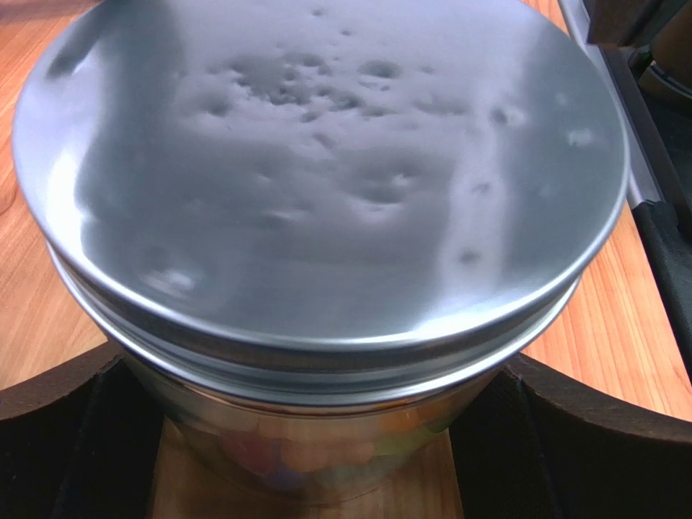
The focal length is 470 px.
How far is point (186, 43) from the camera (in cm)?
7.1
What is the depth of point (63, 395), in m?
0.082
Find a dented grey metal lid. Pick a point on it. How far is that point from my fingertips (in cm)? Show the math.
Where the fingertips would meet: at (308, 323), depth: about 14.9 cm
Dented grey metal lid: at (321, 171), depth: about 5.9 cm
Ahead = object depth - fingertip depth = 5.9 - 14.9 = -9.0 cm
Right of the fingertips: about 0.2 cm
Down from the fingertips: about -3.1 cm
Total distance = sqrt(ahead^2 + right^2 + down^2) = sqrt((-9.0)^2 + 0.2^2 + (-3.1)^2) = 9.5 cm
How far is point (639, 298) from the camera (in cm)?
16.6
